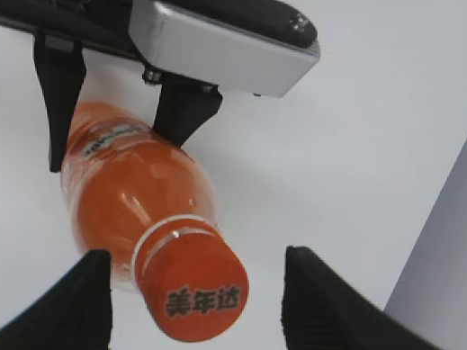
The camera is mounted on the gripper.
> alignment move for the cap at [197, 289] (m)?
left 0.001 meters and down 0.001 meters
